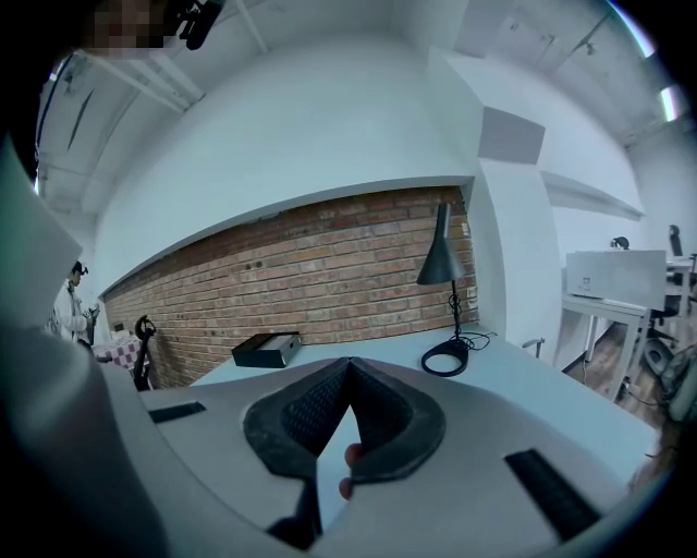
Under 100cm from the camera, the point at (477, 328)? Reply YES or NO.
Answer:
YES
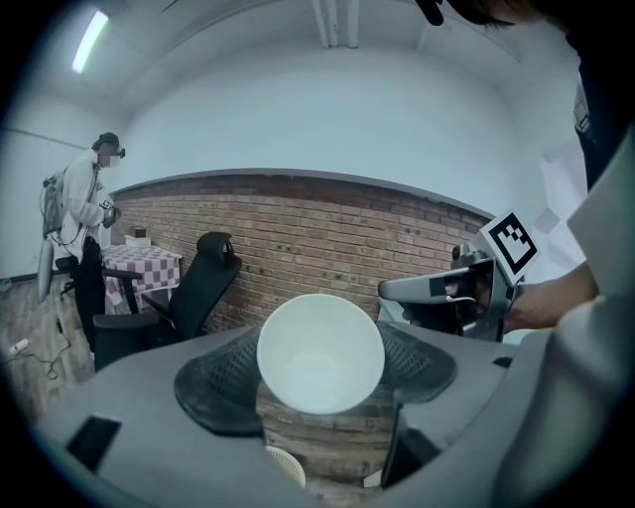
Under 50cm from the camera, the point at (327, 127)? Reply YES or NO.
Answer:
NO
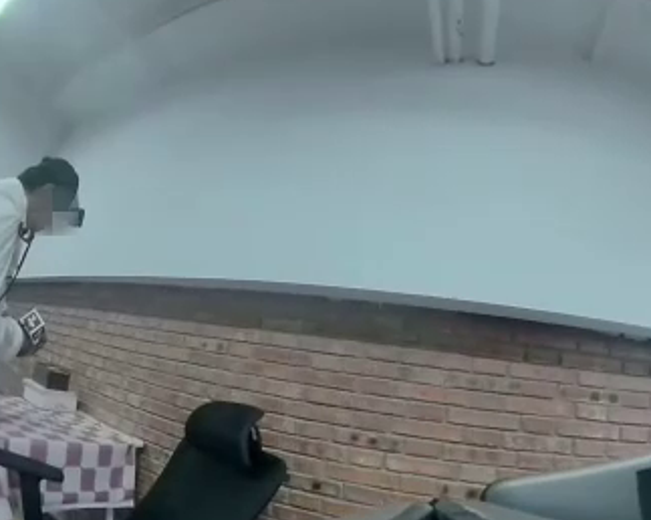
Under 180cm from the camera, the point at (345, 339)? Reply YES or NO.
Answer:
YES
